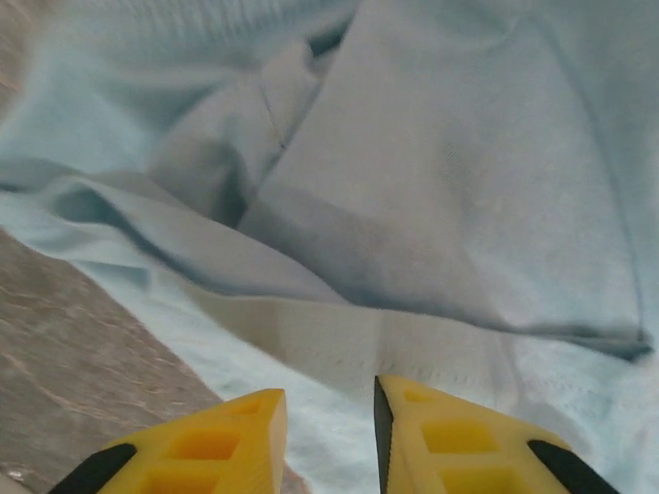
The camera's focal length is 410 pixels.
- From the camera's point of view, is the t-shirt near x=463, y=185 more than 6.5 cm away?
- Yes.
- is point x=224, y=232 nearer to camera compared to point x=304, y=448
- Yes.
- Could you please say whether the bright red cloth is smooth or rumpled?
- It's rumpled, but light blue, not red
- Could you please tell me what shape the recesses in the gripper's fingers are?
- Roughly rectangular
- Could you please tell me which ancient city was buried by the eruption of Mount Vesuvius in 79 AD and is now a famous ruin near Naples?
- The city was Pompeii.
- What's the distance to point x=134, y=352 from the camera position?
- 14.5 cm.
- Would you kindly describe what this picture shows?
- A rumpled light blue piece of fabric, seemingly a garment, lies on a grey-brown veined surface, with two yellow gripper fingers with black parts at the bottom edge.
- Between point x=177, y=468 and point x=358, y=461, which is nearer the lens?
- Point x=177, y=468.
